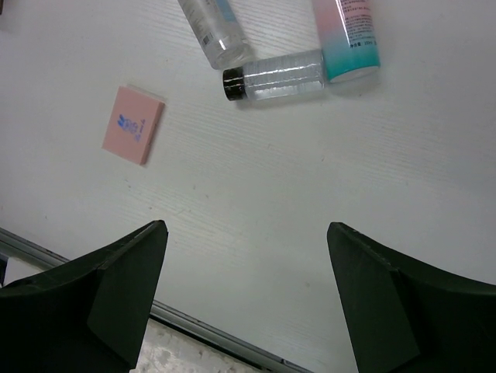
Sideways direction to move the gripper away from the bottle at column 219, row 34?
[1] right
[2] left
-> 1
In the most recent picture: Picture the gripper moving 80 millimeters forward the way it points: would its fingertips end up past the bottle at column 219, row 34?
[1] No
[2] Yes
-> 1
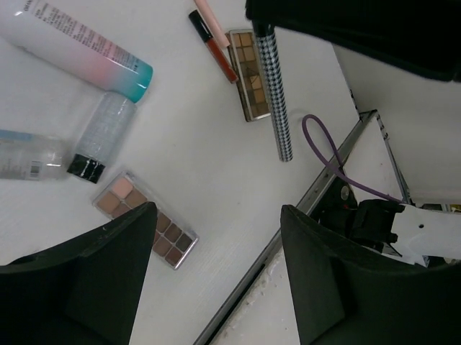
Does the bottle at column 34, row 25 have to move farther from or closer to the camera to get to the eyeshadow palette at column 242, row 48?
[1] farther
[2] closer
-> 1
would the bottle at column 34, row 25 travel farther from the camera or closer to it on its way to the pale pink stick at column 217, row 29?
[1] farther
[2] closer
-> 1
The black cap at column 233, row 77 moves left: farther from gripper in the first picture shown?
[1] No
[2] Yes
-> 2
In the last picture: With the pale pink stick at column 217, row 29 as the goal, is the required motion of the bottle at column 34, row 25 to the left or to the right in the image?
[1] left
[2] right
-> 2
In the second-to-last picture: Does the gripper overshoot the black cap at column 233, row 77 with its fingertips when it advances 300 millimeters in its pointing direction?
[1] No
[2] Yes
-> 2
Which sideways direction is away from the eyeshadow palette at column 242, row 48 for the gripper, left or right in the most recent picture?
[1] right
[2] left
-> 2
